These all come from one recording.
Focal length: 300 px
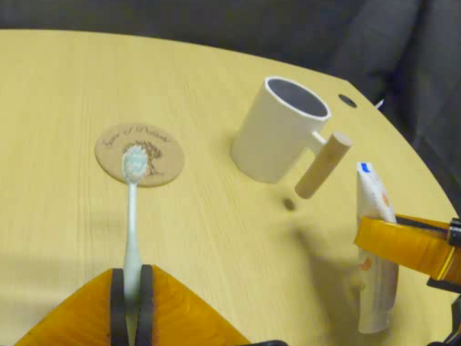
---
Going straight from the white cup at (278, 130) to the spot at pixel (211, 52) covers 40 centimeters.
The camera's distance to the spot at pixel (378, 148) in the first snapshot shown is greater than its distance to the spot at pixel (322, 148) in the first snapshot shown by 28 centimeters.
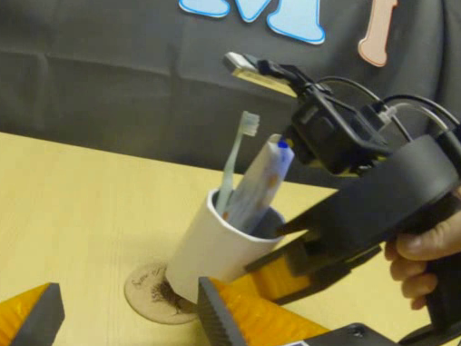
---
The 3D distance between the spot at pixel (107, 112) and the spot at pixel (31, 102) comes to 20 centimeters.
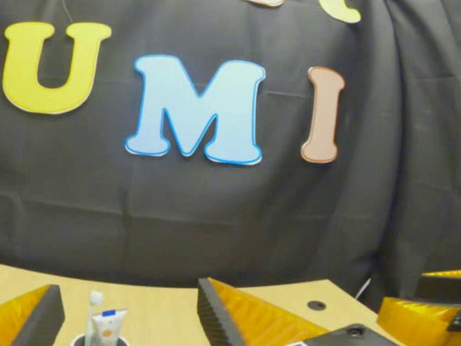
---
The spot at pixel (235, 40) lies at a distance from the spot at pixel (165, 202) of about 62 centimeters.
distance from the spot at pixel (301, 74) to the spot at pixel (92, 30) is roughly 69 centimeters
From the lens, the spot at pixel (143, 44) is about 76 centimeters away.
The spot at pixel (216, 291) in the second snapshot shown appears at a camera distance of 14 centimeters.
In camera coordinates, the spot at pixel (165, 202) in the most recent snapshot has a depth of 82 centimeters.
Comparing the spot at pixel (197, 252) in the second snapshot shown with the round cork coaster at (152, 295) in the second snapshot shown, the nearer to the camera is the spot at pixel (197, 252) in the second snapshot shown.
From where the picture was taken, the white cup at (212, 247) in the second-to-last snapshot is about 22 centimeters away.
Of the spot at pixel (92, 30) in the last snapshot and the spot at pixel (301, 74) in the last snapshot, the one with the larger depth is the spot at pixel (301, 74) in the last snapshot.
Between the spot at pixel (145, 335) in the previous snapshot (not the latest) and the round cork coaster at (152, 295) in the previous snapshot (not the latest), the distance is 5 centimeters.
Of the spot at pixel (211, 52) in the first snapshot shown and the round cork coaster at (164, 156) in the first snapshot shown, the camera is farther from the spot at pixel (211, 52) in the first snapshot shown.
